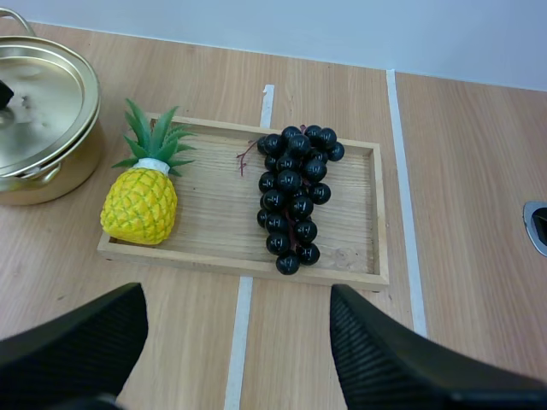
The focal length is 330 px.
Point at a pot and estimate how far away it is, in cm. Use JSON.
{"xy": [49, 127], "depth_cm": 28.2}
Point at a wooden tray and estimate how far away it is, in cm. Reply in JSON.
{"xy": [217, 237], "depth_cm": 32.0}
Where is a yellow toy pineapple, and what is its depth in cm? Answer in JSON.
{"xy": [139, 208], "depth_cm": 26.4}
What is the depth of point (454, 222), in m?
0.362
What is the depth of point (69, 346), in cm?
7.5
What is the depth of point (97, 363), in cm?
8.6
